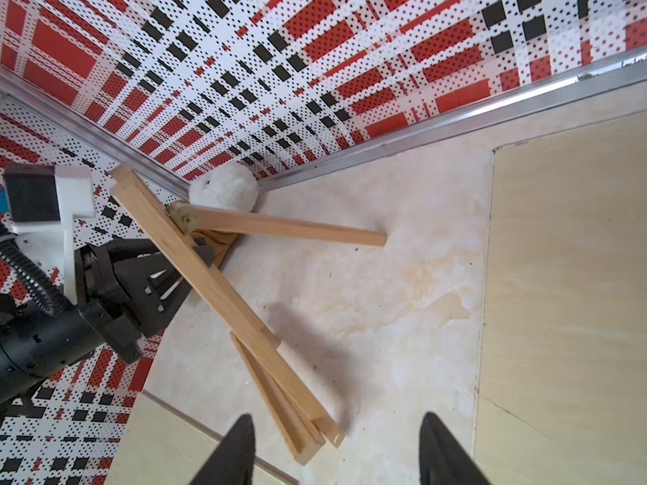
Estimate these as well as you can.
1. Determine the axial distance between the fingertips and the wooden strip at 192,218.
16.4 cm.
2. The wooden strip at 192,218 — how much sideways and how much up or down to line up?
Left: 10.8 cm, then up: 0.6 cm.
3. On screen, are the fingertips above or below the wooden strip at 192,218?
Below.
